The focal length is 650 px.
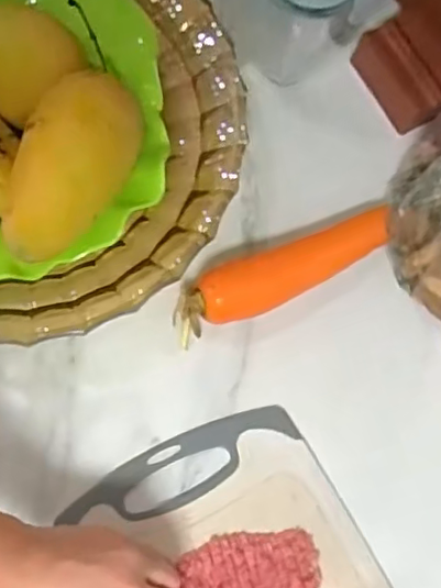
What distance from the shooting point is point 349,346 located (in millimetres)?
561

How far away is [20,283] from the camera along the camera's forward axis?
1.659ft

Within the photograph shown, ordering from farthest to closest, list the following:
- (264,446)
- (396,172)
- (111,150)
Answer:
(396,172) > (264,446) > (111,150)

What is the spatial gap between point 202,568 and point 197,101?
0.372 meters

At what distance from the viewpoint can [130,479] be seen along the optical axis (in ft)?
1.562

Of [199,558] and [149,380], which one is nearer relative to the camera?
[199,558]

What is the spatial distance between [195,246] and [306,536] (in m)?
0.233

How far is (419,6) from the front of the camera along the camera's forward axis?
24.60 inches

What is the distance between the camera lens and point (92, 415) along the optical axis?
1.651ft

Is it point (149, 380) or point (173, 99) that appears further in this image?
point (173, 99)

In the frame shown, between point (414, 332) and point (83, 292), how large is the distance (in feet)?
0.891

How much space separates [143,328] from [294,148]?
21.0 cm

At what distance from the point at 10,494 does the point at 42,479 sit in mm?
26

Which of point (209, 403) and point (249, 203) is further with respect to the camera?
point (249, 203)

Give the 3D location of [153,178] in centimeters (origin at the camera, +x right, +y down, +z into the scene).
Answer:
(-5.1, -8.0, 49.8)

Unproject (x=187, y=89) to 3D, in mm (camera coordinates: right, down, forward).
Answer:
(-30, -161, 578)

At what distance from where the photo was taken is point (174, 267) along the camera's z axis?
49.0 centimetres

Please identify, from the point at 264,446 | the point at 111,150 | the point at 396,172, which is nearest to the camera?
the point at 111,150

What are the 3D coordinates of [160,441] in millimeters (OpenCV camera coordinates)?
(-47, 116, 498)

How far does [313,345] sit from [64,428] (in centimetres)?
21.7

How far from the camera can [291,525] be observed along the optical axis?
0.477 m

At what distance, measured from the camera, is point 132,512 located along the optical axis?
468 mm

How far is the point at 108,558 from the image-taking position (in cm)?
37.6
